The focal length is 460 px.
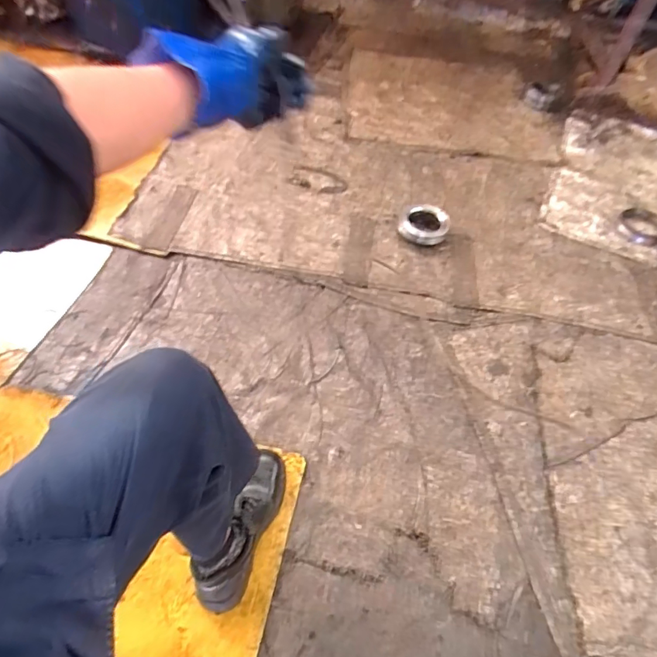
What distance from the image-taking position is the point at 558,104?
193.4cm

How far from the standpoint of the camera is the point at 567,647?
0.793 meters

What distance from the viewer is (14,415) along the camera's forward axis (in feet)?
3.118

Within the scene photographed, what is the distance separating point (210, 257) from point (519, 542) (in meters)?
0.983

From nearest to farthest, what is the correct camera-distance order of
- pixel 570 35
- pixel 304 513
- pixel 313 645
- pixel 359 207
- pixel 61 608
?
pixel 61 608, pixel 313 645, pixel 304 513, pixel 359 207, pixel 570 35

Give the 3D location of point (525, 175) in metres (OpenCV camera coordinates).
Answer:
(0.689, -0.538, 1.571)

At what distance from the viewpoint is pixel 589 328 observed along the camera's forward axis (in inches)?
47.36

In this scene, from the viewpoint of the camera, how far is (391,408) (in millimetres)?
1030

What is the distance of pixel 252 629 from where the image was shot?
773 mm

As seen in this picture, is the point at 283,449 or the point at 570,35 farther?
the point at 570,35

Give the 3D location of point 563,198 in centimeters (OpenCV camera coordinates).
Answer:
(79.2, -44.1, 151.7)

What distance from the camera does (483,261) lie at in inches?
51.66

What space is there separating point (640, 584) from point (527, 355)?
0.496 meters

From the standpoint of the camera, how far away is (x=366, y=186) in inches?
58.80

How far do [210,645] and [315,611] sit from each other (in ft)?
0.570

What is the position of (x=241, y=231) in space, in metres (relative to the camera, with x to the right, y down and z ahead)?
(-0.255, -0.288, 1.336)

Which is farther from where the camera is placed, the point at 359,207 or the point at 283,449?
the point at 359,207

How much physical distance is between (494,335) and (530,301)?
178mm

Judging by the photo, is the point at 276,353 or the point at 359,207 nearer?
the point at 276,353

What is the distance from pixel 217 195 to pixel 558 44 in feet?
6.348

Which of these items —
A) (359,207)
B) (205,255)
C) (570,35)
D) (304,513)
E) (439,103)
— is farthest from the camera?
(570,35)

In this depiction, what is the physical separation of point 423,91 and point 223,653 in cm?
198.7

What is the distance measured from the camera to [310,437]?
3.182ft
